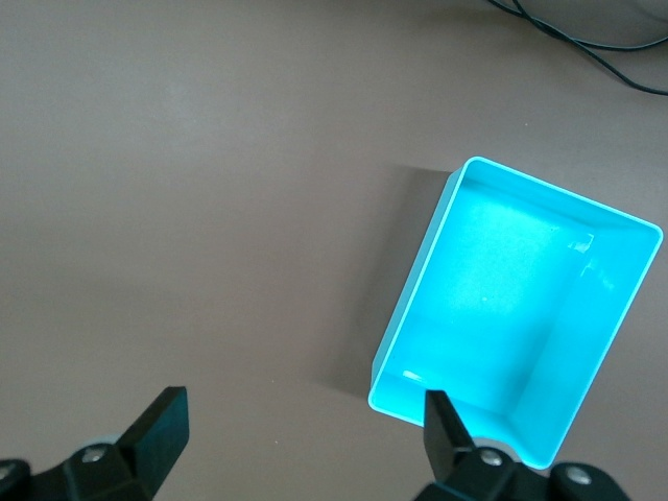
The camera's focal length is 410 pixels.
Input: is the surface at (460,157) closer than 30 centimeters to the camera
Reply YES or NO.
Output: NO.
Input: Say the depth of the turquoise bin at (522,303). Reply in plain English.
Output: The distance between the lens and the turquoise bin at (522,303) is 57.0 centimeters.
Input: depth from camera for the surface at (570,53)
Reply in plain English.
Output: The range from the camera to the surface at (570,53) is 52.8 centimeters.
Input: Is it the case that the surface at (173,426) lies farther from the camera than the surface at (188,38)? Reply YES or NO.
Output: NO.
